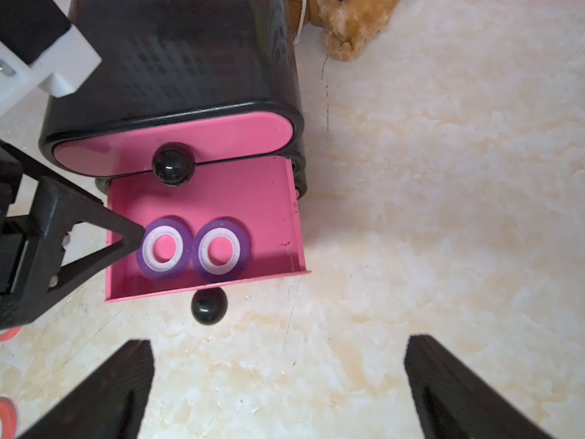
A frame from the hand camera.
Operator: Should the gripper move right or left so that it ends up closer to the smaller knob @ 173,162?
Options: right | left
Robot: left
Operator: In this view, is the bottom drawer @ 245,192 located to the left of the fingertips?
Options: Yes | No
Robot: Yes
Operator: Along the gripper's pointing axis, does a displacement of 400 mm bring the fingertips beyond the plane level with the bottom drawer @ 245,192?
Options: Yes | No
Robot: Yes
